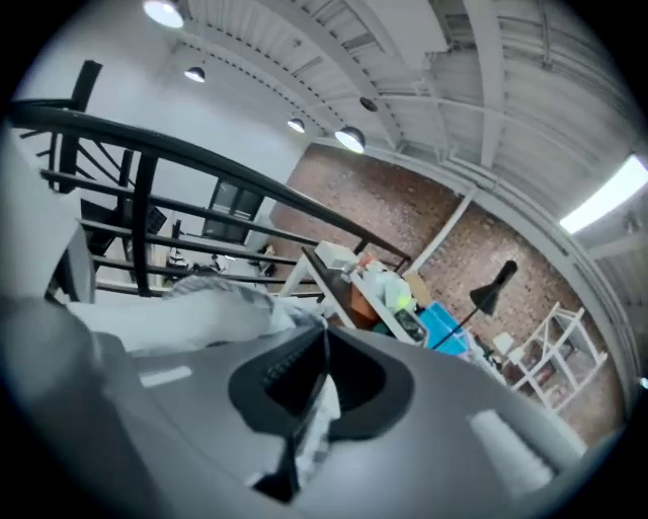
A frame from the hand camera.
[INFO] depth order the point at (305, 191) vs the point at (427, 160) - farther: point at (305, 191)
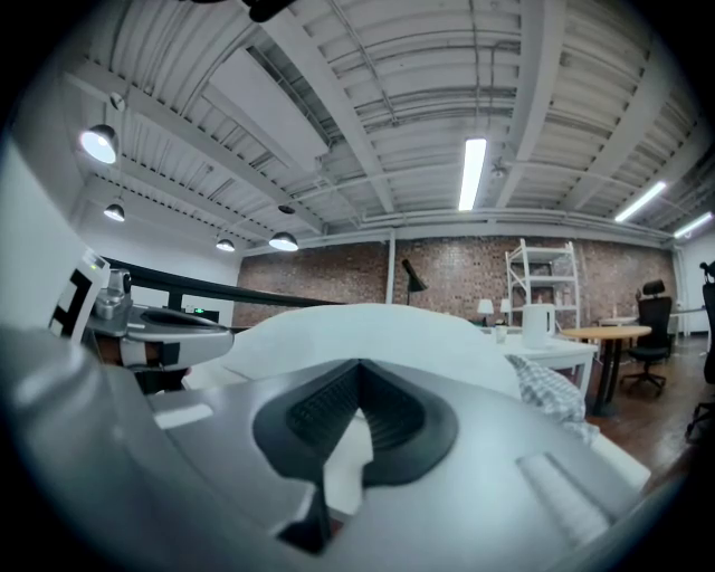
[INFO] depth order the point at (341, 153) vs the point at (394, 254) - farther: point at (394, 254)
